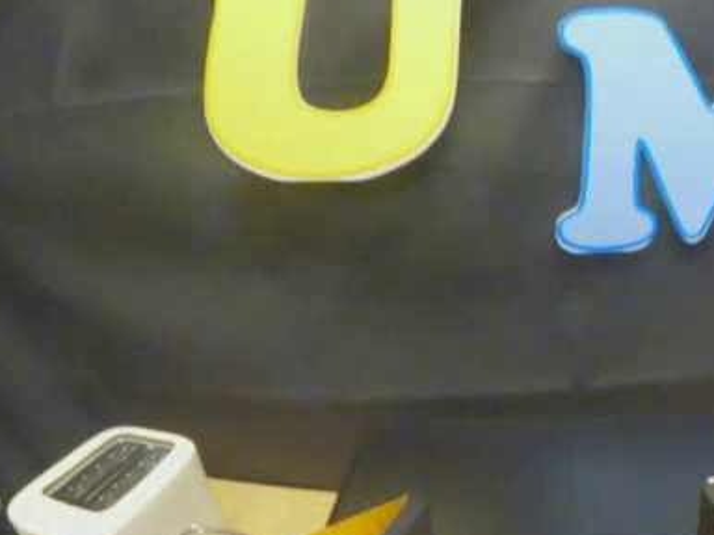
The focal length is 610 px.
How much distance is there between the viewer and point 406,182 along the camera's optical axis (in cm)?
64.9

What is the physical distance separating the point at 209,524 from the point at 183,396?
232 mm

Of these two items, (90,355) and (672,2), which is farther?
(90,355)

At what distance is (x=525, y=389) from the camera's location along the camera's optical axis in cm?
68.6

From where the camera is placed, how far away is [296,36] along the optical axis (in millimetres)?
643

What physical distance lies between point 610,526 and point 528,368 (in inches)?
12.87

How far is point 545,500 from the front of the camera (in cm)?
41.4

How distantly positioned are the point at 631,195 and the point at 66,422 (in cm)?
90.7

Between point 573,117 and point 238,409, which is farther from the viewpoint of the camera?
point 238,409

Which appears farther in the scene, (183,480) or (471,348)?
(471,348)

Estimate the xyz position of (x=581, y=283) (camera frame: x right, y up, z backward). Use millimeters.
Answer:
(253, -22, -639)

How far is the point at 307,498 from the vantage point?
2.475ft

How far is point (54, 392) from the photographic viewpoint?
0.833 m

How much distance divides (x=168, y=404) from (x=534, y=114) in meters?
0.640

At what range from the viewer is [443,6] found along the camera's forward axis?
1.975ft

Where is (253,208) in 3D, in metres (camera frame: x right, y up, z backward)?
(-0.123, 0.074, -0.687)

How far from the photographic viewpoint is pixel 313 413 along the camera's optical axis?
74.7cm

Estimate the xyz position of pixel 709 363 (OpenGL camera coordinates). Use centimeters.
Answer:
(42.4, -14.3, -62.9)

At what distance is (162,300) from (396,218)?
1.079 ft

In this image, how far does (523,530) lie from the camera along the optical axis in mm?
381

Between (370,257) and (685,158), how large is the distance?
0.382m
